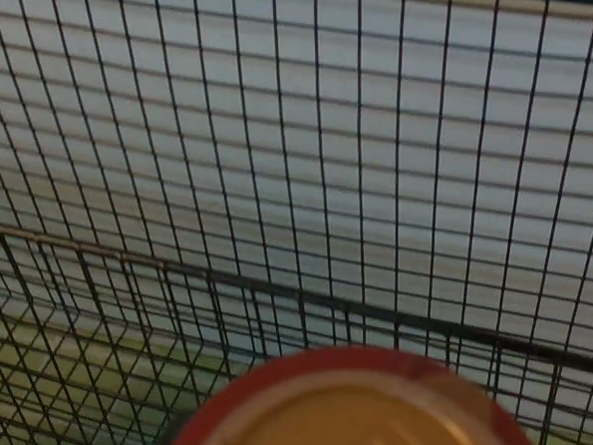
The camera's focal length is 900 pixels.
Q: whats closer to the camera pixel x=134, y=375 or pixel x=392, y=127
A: pixel x=392, y=127
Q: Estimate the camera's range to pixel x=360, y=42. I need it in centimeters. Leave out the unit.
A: 32.0
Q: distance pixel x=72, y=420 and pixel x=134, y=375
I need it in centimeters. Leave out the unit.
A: 3.8
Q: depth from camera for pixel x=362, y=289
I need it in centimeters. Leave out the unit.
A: 42.6
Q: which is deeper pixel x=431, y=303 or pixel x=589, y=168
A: pixel x=431, y=303
